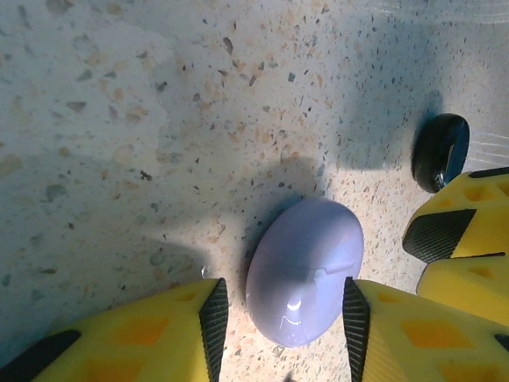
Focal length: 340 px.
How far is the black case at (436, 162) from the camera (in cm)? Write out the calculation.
Physical size ≈ 4.8 cm
Edge pixels: (429, 192), (449, 113)
Size in the image = √((449 - 429)² + (192 - 113)²) = 81 px
Depth = focal length · physical size / size in the image = 340 · 4.8 / 81 = 20.1 cm
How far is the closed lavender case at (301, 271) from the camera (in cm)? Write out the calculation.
Physical size ≈ 4.6 cm
Edge pixels: (270, 340), (334, 202)
Size in the image = √((334 - 270)² + (340 - 202)²) = 152 px
Depth = focal length · physical size / size in the image = 340 · 4.6 / 152 = 10.3 cm
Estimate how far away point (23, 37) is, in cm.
5.2
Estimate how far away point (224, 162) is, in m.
0.089
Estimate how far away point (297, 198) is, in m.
0.119
